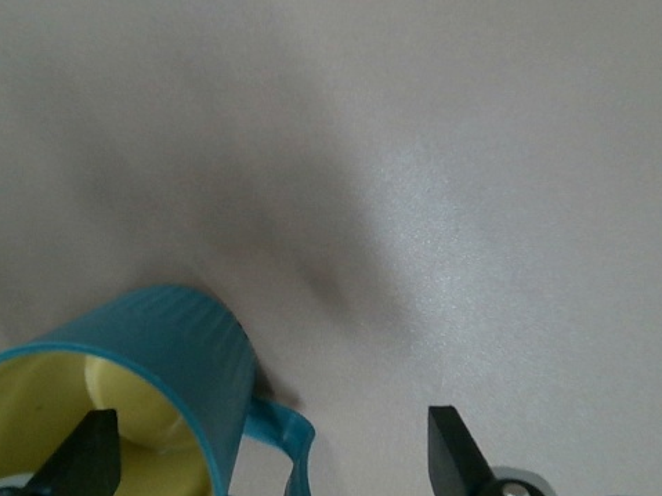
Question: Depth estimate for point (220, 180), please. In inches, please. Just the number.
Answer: 8.6

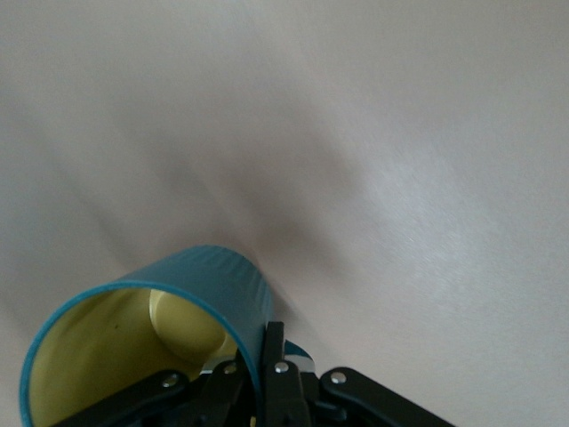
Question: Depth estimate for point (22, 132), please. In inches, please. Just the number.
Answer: 9.2

